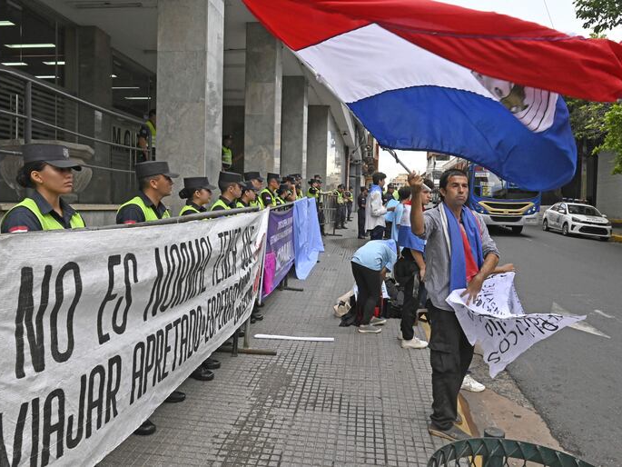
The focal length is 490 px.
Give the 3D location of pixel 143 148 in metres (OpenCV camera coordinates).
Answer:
(-3.30, -1.68, 9.87)

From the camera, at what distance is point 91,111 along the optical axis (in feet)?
39.4

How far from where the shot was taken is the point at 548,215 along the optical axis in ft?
80.8

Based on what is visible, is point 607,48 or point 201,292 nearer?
point 607,48

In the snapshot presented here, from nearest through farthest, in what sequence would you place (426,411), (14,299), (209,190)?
(14,299), (426,411), (209,190)

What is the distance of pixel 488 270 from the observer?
3.61 metres

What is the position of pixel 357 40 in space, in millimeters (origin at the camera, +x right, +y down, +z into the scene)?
(317, -1319, 3371)

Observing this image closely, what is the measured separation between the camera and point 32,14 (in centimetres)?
1134

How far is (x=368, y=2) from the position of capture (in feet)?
10.3

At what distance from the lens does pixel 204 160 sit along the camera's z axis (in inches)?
344

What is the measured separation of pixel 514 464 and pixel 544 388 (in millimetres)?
1738

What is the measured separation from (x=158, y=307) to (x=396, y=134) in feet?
7.29

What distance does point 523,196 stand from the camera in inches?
805

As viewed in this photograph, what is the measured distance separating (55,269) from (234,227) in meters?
2.66

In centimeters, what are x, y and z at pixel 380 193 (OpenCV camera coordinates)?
(159, -91, 1115)

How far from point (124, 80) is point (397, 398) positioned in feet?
50.0

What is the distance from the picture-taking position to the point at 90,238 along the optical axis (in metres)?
2.38

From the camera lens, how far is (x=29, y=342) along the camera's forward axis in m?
2.04

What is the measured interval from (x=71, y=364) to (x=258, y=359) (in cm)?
309

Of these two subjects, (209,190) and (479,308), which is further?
(209,190)

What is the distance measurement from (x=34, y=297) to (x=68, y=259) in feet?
0.81

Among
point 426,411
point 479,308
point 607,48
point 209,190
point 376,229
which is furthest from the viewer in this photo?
point 376,229
